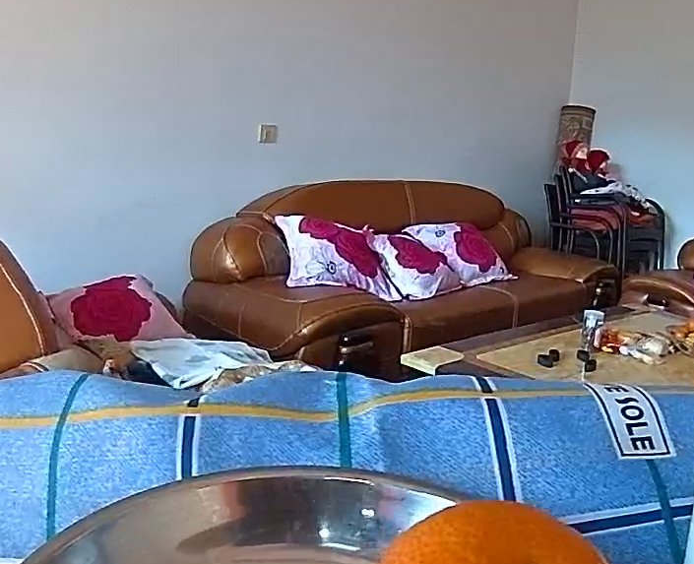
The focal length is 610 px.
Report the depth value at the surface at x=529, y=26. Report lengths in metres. ~3.917 metres
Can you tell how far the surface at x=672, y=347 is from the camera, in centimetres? ~167.1 centimetres
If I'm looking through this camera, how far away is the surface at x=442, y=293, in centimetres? ~260.8 centimetres
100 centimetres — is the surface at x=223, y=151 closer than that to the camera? no
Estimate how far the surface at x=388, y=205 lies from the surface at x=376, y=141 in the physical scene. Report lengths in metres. ~0.449 metres
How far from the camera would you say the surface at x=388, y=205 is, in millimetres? ~3071 millimetres
